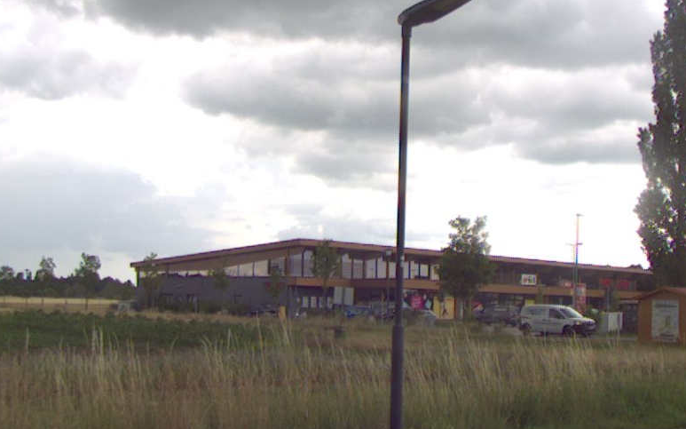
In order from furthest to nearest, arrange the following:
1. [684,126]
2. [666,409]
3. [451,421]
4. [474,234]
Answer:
1. [474,234]
2. [684,126]
3. [666,409]
4. [451,421]

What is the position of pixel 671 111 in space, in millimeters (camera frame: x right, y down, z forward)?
(16239, -4787, 45399)

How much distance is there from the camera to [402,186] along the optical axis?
8344 mm

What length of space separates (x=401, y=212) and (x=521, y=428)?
3040mm

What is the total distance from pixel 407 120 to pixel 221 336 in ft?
97.2

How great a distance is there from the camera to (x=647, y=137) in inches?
1803

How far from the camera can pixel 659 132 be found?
44701mm

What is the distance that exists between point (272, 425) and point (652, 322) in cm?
3246

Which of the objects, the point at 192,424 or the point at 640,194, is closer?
the point at 192,424

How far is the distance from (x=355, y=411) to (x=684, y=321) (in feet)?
102

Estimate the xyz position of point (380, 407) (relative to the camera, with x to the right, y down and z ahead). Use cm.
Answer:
(36, 183, 860)

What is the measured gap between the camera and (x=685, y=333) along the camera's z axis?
36248mm

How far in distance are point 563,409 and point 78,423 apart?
20.6 feet

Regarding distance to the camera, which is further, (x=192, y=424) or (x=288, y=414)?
(x=288, y=414)

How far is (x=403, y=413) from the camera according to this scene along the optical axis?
8.27 meters

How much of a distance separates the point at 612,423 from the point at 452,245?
44.7 metres

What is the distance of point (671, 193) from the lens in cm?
4624

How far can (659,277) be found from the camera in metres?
45.2

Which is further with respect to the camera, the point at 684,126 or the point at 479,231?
the point at 479,231

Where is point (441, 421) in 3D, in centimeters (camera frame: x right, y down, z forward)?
(103, 208, 912)

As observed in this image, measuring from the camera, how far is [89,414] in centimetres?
692

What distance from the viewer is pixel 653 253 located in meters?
45.5

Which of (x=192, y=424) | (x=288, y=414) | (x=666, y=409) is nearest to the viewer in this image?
(x=192, y=424)
